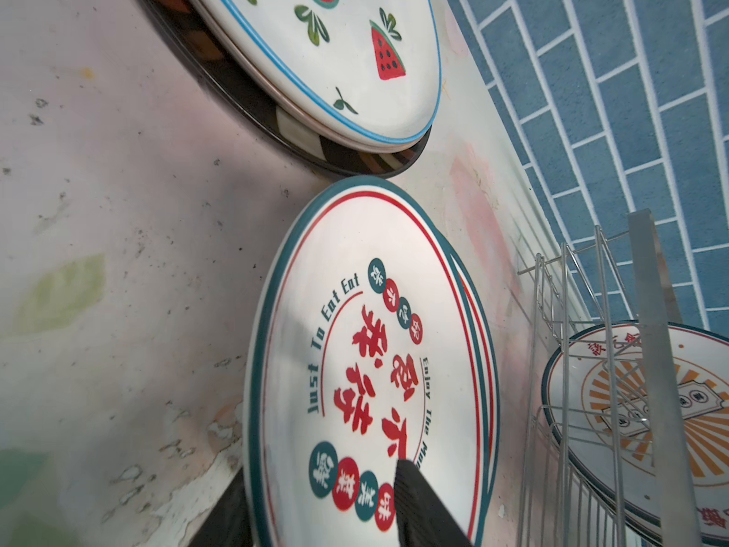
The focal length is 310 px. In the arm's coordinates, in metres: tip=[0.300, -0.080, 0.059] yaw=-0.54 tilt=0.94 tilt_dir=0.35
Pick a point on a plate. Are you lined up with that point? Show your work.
Plate: at (366, 383)
Where the gripper would land if lowered vertically: (294, 465)
Offset right in the image ≈ 0.055 m
Offset up in the image ≈ 0.021 m
Image right, in the arm's axes = (cos(yaw), sin(yaw)) = (cos(-0.54), sin(-0.54)) = (0.858, -0.514)
Image up, in the arm's axes = (-sin(yaw), cos(yaw)) = (0.514, 0.858)
Move = offset right · image right + offset up · image up = 0.055 · (0.858, -0.514) + 0.021 · (0.514, 0.858) = (0.058, -0.010) m
New position = tip + move = (0.300, -0.080) + (0.058, -0.010) = (0.358, -0.090) m
Distance to move = √(0.058² + (-0.010)²) = 0.059 m
Lined up (within 0.02 m)? 0.059 ≥ 0.02, so no
